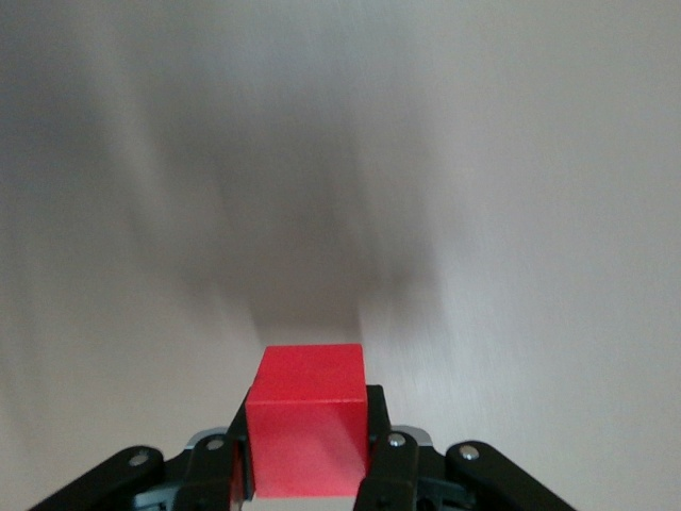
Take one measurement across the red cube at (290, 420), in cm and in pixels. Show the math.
Actual size: about 3.4 cm
Opposite edges: (247, 422), (367, 419)
Apparent size = sqrt((367 - 247)^2 + (422 - 419)^2) = 120 px
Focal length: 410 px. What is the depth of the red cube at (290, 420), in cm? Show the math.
Depth = focal length * actual size / apparent size = 410 * 3.4 / 120 = 11.6 cm
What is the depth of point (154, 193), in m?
0.202
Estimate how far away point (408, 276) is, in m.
0.197
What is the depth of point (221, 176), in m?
0.199
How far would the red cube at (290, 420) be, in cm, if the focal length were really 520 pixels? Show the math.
Depth = focal length * actual size / apparent size = 520 * 3.4 / 120 = 14.7 cm
